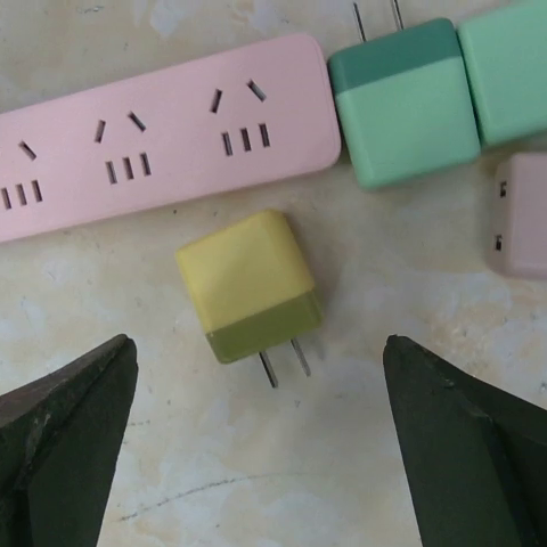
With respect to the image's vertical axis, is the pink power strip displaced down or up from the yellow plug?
Up
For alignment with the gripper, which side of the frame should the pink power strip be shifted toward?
Right
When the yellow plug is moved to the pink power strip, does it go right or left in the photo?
Left
